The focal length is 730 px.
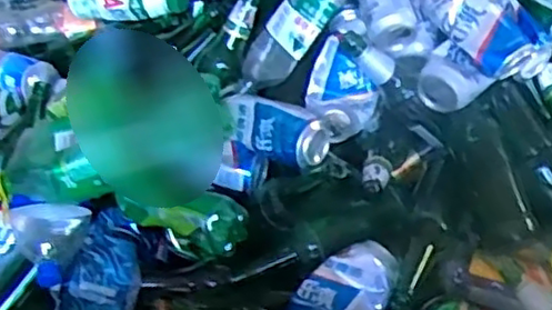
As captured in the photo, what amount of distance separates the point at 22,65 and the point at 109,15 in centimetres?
15.4

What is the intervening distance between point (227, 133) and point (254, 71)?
118 millimetres

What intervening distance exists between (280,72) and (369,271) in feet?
1.01

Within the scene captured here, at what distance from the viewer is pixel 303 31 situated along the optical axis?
95.5 centimetres

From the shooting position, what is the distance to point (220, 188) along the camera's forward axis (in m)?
0.93

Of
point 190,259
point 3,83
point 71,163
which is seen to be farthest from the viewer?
point 3,83

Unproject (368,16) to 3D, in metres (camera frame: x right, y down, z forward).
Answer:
(0.119, -0.179, 0.938)

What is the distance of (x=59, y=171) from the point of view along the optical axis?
0.88m

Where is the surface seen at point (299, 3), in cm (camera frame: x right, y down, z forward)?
(3.1, -20.0, 95.7)

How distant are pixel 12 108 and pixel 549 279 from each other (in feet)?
2.75

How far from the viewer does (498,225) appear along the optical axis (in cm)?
88.6

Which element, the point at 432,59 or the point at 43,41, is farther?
the point at 43,41

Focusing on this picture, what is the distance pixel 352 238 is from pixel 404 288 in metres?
0.13

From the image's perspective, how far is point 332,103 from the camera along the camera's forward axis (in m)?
0.99

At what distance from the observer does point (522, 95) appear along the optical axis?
95.9 cm

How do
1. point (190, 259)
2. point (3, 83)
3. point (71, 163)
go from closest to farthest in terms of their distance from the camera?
point (71, 163) → point (190, 259) → point (3, 83)

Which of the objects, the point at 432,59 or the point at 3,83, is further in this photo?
the point at 3,83

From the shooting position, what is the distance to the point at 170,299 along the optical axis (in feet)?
3.04

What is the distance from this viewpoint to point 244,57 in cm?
100.7

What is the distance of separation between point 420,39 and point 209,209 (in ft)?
1.17

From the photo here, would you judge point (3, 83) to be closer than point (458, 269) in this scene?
No

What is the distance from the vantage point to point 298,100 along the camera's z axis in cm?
98.1

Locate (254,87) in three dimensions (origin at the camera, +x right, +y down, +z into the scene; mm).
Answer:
(-30, -95, 1015)
